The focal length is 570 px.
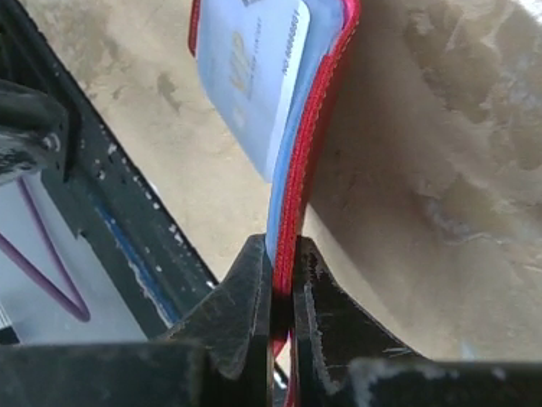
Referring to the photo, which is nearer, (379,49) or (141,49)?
(379,49)

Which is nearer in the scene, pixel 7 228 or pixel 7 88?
pixel 7 88

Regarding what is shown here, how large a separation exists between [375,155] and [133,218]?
0.692ft

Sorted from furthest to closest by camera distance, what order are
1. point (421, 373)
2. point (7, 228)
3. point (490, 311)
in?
point (7, 228), point (490, 311), point (421, 373)

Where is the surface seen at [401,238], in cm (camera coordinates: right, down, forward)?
(4.5, 1.2, 19.4)

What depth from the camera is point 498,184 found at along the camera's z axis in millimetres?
158

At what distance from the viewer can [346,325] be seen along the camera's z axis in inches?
3.42

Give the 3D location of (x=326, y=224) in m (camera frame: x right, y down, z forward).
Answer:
(0.022, 0.008, 0.222)

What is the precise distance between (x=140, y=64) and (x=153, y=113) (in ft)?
0.086

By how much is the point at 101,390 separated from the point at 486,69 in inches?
5.63

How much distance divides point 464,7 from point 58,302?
0.488 meters

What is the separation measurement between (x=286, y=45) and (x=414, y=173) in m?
0.059

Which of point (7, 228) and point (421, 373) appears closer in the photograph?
point (421, 373)

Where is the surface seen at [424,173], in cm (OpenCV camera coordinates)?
(4.9, -0.9, 17.8)

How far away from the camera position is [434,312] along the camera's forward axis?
19.4cm

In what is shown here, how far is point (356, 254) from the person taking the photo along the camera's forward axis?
0.703ft

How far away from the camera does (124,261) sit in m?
0.379

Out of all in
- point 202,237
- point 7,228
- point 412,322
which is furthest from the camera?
point 7,228

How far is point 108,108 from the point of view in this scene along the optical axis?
34.3cm

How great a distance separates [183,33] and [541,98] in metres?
0.166

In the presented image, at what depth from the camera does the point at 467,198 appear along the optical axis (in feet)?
0.551

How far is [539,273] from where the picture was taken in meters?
0.158

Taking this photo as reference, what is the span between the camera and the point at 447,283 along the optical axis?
7.28 inches
